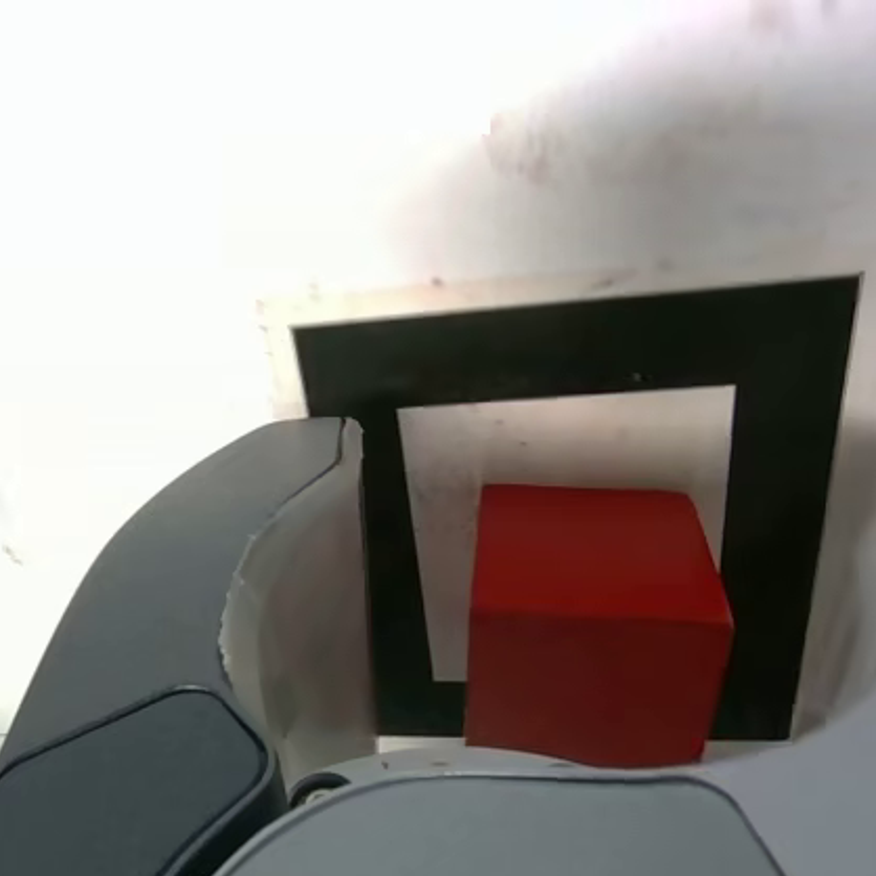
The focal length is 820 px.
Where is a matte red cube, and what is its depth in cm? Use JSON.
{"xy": [600, 627], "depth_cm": 12.9}
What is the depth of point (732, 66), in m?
0.121
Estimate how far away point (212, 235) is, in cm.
14.8
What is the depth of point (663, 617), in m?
0.127
